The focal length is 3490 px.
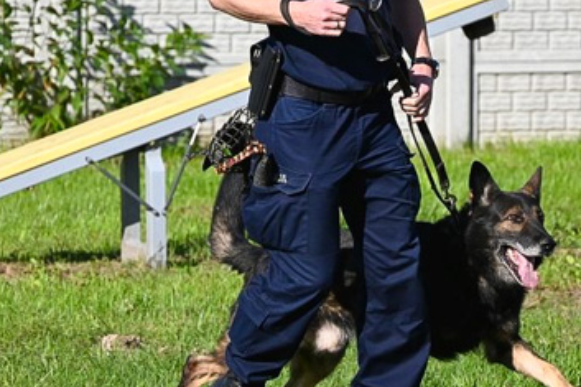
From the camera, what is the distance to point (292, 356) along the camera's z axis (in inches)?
433

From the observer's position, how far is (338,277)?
11.0 m

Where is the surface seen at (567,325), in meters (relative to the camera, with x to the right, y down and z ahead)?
(1.19, 0.56, 15.00)

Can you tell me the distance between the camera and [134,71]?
25.4m

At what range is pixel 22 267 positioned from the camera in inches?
709

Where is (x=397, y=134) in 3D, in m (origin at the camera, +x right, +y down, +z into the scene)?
(0.33, -0.18, 10.91)

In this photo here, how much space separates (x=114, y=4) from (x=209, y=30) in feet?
2.39

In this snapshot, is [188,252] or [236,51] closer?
[188,252]

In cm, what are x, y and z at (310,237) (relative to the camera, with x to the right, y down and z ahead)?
(6, 13, 1060)

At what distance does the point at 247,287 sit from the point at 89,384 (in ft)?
5.84

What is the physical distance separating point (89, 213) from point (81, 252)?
1.88 metres

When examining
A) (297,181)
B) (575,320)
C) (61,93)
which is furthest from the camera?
(61,93)

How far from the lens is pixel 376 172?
35.6ft

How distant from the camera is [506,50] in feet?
84.7

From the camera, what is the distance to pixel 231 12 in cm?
1057

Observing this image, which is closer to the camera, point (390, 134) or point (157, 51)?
point (390, 134)

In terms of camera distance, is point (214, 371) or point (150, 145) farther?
point (150, 145)

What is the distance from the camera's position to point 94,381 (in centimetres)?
1285

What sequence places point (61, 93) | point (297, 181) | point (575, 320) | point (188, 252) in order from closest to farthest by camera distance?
point (297, 181) → point (575, 320) → point (188, 252) → point (61, 93)

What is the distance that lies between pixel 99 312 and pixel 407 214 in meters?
4.95

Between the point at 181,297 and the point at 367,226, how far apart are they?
530cm

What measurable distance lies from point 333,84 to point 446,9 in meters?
6.54

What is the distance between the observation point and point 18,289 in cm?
1666
